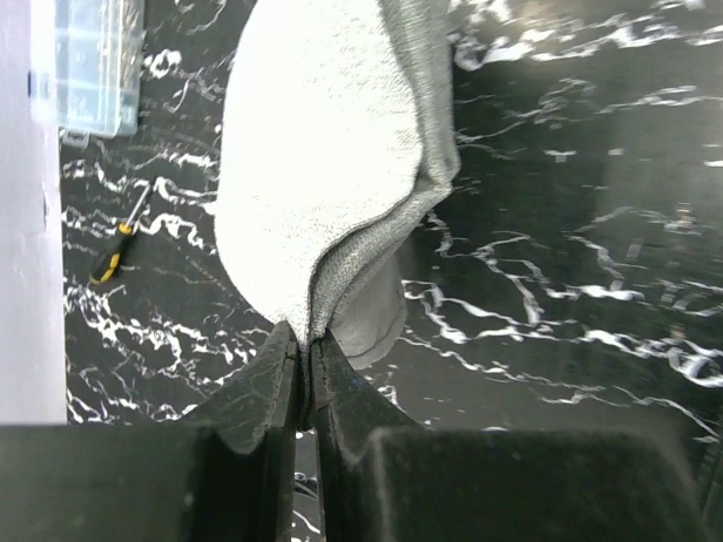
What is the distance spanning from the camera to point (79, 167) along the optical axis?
1.934 ft

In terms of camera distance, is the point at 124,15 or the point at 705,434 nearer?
the point at 705,434

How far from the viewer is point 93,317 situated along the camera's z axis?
625 millimetres

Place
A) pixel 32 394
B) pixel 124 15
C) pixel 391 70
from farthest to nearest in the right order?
pixel 32 394 → pixel 124 15 → pixel 391 70

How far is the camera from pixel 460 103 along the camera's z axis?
396 mm

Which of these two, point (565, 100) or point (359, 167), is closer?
point (359, 167)

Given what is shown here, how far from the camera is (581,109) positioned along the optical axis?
1.199ft

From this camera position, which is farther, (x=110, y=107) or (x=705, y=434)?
(x=110, y=107)

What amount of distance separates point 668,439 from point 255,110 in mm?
378

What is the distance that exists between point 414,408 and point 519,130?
24.6cm

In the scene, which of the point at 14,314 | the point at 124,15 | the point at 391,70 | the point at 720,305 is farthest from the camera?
the point at 14,314

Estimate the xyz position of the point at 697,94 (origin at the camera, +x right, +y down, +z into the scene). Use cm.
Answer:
(21.1, -11.1, 33.8)

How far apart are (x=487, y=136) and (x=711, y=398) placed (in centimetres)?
23.7

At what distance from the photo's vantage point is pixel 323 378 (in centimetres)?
10.2

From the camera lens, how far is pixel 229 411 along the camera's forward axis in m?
0.082

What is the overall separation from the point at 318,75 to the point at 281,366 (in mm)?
80

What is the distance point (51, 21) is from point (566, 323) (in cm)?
59.4

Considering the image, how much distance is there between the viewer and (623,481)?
3.3 cm

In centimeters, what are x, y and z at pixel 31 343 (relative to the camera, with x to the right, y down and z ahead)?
(-44.6, 9.8, 64.1)

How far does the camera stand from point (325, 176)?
5.42 inches

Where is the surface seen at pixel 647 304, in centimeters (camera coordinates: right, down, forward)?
(19.7, 2.3, 37.0)

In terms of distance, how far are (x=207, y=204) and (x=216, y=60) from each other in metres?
0.142

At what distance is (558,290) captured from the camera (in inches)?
15.42
